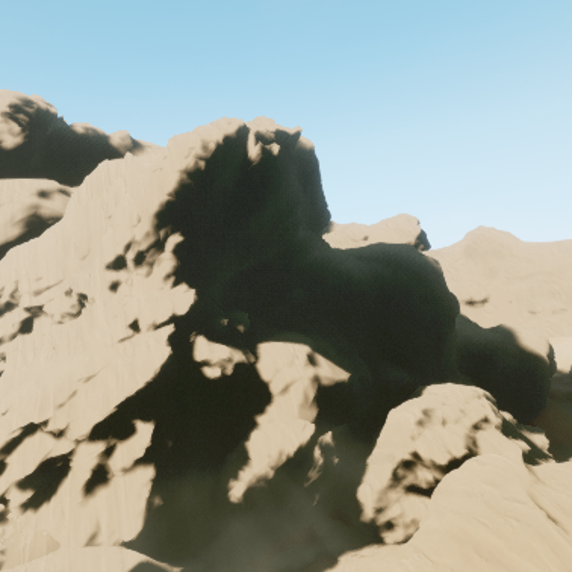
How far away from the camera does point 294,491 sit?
144ft

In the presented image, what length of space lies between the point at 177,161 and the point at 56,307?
75.2ft

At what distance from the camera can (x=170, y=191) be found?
48.2 metres

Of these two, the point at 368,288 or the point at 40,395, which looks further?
the point at 368,288

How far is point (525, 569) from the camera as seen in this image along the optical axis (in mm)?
23658

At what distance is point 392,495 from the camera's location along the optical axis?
45.0 metres

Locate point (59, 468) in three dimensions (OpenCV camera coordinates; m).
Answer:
(-18.94, 15.11, 41.71)

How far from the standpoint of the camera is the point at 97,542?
3867 centimetres

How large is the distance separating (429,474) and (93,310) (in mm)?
37430

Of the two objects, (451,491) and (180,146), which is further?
(180,146)

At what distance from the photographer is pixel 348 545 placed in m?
44.7

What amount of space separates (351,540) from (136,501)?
1946cm

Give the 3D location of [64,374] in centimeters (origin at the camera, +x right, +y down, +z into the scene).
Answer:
(-2041, 800, 4522)

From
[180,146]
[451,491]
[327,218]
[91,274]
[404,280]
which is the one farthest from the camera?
[327,218]

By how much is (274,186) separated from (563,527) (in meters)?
39.7

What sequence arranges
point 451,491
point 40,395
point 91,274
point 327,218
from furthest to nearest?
point 327,218
point 91,274
point 40,395
point 451,491

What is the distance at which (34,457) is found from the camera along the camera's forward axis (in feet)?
134

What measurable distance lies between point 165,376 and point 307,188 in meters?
36.7

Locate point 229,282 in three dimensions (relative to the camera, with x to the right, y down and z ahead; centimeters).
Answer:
(-665, -60, 5678)

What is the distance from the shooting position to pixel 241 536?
137 feet

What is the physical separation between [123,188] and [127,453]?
1293 inches

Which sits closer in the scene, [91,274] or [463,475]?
[463,475]

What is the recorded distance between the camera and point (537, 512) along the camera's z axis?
25.6 metres
